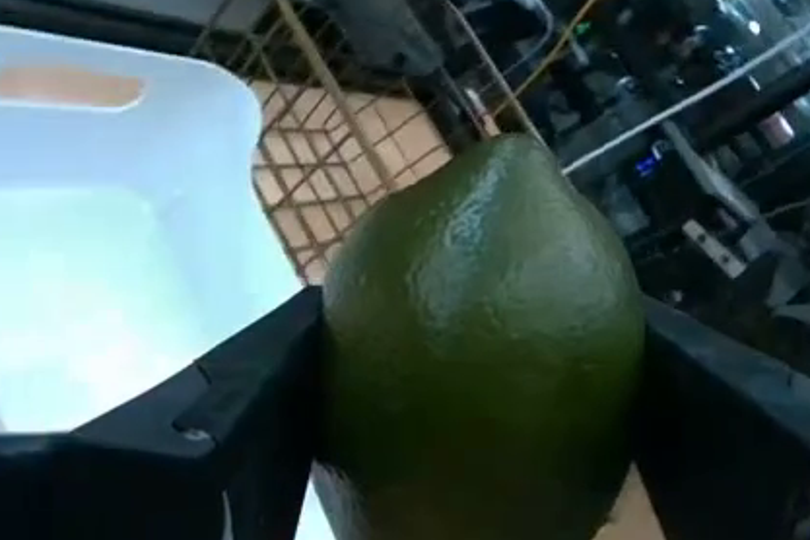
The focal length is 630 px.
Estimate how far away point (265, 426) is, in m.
0.073
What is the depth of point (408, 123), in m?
0.571
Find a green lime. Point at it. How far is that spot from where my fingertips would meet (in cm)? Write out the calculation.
Where the fingertips would meet: at (466, 323), depth ≈ 11.0 cm
Green lime: at (484, 335), depth ≈ 7.5 cm
Ahead = object depth − fingertip depth = 7.5 − 11.0 = -3.5 cm
Right of the fingertips ≈ -0.1 cm
Down from the fingertips ≈ -0.5 cm
Distance = √(ahead² + right² + down²) = √((-3.5)² + (-0.1)² + (-0.5)²) = 3.5 cm
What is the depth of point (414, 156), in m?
0.548
